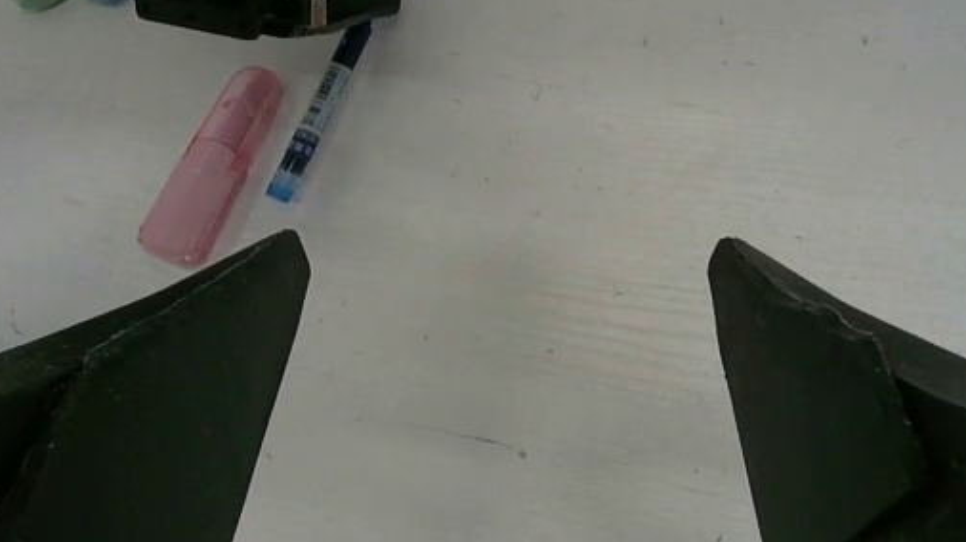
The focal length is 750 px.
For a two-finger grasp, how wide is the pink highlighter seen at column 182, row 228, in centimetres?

Roughly 2.6 centimetres

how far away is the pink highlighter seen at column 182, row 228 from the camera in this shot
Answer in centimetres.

Roughly 28.3 centimetres

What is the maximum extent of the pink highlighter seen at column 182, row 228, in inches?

Roughly 3.3 inches

